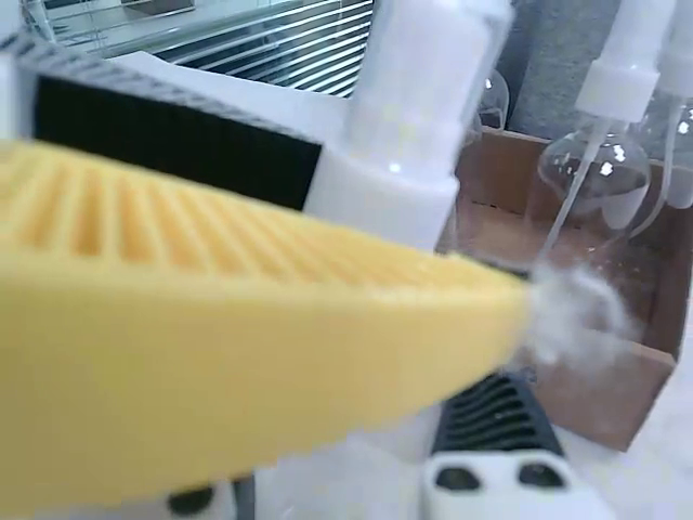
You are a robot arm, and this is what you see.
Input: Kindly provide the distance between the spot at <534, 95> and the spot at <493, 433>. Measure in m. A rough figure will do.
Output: around 0.39 meters
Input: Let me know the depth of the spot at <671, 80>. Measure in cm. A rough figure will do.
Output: around 20 centimeters
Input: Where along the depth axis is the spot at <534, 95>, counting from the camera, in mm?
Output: around 412 millimeters
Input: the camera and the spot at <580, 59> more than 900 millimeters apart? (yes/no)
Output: no
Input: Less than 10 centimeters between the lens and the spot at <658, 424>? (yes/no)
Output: no
